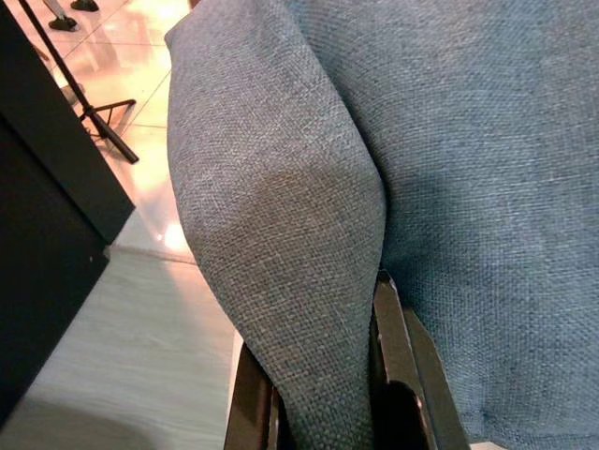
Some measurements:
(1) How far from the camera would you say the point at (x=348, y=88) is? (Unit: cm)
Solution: 9.0 cm
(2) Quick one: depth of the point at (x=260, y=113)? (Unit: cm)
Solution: 9.1 cm
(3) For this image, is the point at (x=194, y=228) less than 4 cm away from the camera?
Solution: no
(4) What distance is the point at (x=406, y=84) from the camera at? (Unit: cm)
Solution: 8.3 cm
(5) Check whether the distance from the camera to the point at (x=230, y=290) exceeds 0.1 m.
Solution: no
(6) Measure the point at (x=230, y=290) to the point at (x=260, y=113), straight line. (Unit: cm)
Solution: 4.4 cm
